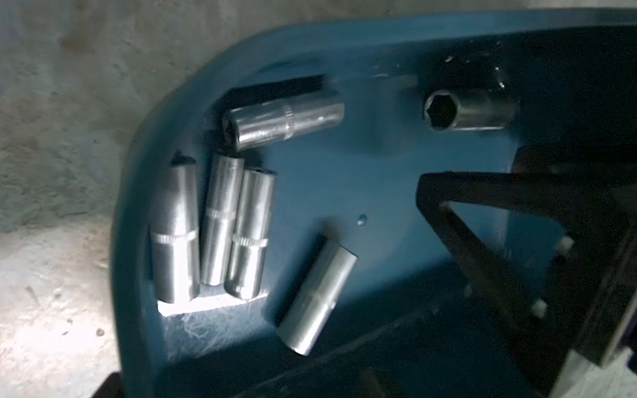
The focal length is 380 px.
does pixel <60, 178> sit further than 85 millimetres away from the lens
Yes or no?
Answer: Yes.
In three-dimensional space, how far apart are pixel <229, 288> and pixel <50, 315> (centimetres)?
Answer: 6.6
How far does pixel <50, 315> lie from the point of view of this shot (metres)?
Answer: 0.122
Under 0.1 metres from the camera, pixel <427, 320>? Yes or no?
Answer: No.
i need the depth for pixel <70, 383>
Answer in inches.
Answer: 5.2
